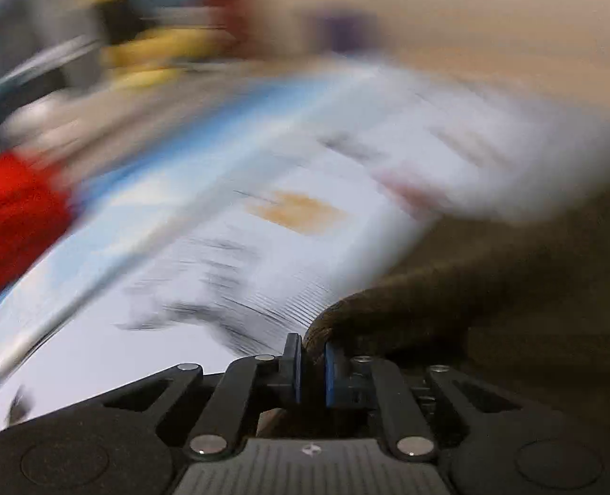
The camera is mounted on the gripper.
Query: camera to the point at (253, 40) longer than camera to the point at (251, 110)?
Result: yes
Query: camera to the point at (55, 65) longer than camera to the point at (302, 134)?
Result: yes
Query: camera to the point at (133, 209) longer than camera to the point at (99, 258)?
Result: yes
Query: From the camera, how far is the point at (577, 122)? Answer in a sentence.
Result: It's about 38.5 cm away.
Query: Report the point-to-point distance between the point at (302, 134) and the point at (55, 65). Tell me briefly.
Result: Straight line: 189.1 cm.
